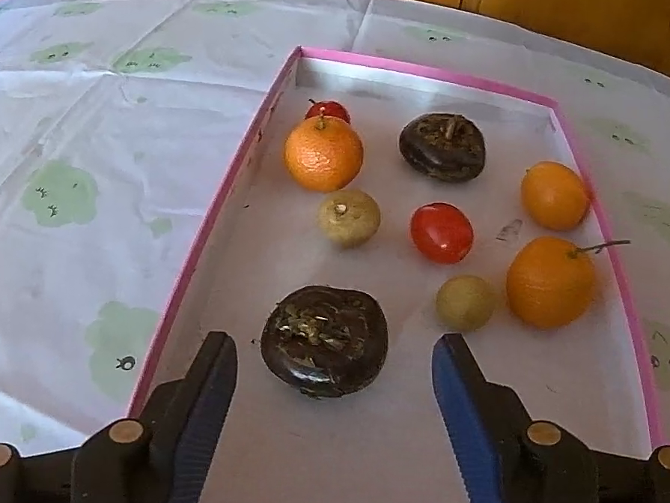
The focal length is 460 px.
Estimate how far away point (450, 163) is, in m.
0.242
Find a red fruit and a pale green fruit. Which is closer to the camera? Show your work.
Red fruit: at (442, 232), depth ≈ 20.0 cm
Pale green fruit: at (464, 302), depth ≈ 17.8 cm
Compare the depths: 17.8 < 20.0
Answer: pale green fruit
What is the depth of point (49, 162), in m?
0.250
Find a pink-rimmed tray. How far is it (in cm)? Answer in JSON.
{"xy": [612, 269], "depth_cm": 19.1}
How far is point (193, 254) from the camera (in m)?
0.170
